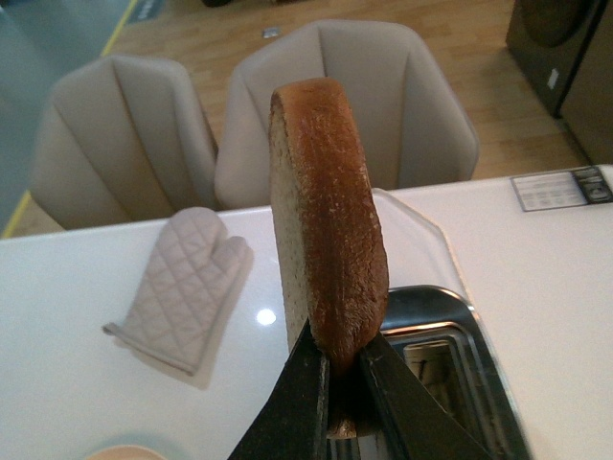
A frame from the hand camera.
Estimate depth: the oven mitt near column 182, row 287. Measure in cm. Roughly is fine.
About 59 cm
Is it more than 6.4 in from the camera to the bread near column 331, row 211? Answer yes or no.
No
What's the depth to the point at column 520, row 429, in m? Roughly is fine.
About 0.27 m
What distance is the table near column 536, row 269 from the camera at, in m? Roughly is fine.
About 0.53 m
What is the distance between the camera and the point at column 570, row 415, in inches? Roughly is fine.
About 17 in
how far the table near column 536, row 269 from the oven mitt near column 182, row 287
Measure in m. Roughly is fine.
About 0.52 m
